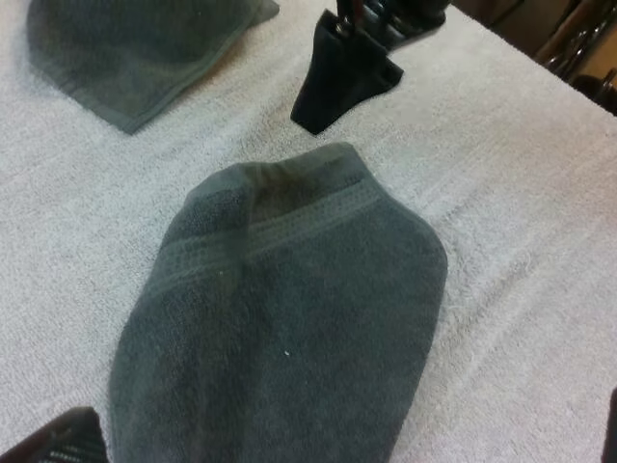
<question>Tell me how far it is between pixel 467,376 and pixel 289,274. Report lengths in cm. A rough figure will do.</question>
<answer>15 cm or so.</answer>
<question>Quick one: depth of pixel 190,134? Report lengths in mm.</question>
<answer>Close to 497 mm.</answer>
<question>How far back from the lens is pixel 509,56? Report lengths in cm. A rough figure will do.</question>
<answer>I'd estimate 63 cm.</answer>
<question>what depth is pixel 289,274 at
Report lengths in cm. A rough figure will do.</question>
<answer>It's roughly 43 cm from the lens.</answer>
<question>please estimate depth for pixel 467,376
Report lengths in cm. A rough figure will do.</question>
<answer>Roughly 43 cm from the viewpoint.</answer>
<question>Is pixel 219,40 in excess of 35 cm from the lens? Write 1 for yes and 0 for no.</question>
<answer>1</answer>
